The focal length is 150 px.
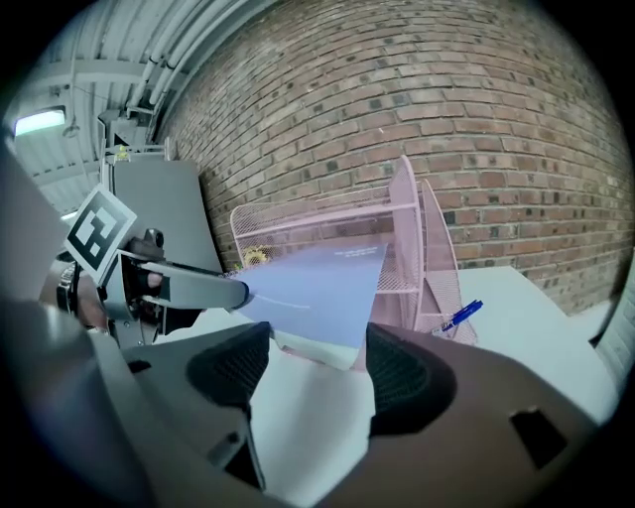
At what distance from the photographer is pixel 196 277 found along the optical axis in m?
0.10

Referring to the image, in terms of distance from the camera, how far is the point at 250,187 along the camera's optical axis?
0.66m

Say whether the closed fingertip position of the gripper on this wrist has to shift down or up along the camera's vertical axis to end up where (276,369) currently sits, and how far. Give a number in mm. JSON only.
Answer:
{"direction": "down", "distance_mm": 167}

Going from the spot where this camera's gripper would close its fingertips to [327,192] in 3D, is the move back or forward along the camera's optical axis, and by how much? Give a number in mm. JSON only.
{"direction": "forward", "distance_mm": 414}

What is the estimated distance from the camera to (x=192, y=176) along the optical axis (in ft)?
2.25

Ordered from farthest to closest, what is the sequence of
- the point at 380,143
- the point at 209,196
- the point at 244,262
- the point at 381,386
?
the point at 209,196
the point at 380,143
the point at 244,262
the point at 381,386

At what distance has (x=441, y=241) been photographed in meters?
0.25

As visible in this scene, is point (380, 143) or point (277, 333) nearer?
point (277, 333)

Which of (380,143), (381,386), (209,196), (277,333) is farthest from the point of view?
(209,196)

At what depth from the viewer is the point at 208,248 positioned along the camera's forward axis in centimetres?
79.2

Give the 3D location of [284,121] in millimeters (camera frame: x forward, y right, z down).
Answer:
(488, -132, -528)

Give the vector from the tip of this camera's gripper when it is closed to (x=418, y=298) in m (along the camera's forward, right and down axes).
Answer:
(0.021, 0.106, -0.008)

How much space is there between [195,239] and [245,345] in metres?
0.93

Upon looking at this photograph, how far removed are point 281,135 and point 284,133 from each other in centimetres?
1.6

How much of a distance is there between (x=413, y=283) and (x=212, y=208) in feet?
3.54

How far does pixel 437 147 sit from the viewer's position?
32.8 cm

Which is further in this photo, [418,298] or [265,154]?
[265,154]

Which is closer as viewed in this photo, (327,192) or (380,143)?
(380,143)

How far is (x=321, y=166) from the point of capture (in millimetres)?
497

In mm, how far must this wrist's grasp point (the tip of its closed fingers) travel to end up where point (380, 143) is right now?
535

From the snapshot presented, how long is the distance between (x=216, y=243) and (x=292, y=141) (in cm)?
81.4

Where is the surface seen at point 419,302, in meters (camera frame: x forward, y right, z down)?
(0.127, 0.100, 0.049)

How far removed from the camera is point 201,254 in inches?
29.46

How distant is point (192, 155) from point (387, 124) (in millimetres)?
1229

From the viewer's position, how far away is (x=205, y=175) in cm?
77.7

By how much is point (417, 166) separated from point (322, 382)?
0.59 m

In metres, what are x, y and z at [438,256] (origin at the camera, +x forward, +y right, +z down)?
(0.287, 0.275, 0.010)
